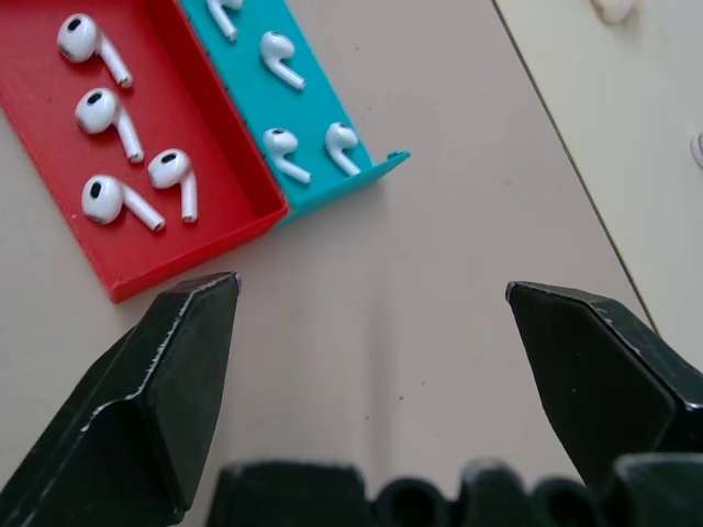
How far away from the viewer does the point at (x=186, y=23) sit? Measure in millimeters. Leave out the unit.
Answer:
178
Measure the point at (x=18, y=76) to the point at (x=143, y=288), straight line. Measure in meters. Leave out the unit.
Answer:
0.098
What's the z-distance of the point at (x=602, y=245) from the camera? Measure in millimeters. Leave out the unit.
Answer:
319
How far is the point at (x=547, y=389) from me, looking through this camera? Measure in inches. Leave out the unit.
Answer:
3.5
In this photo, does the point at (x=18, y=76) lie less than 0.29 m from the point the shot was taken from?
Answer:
yes
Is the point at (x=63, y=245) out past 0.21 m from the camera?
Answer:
no
